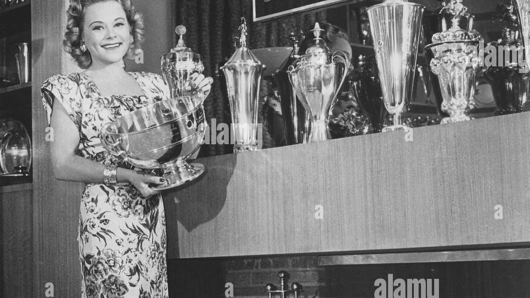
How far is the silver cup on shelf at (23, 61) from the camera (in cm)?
432.8
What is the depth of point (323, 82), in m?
3.199
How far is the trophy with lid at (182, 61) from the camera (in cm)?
343.8
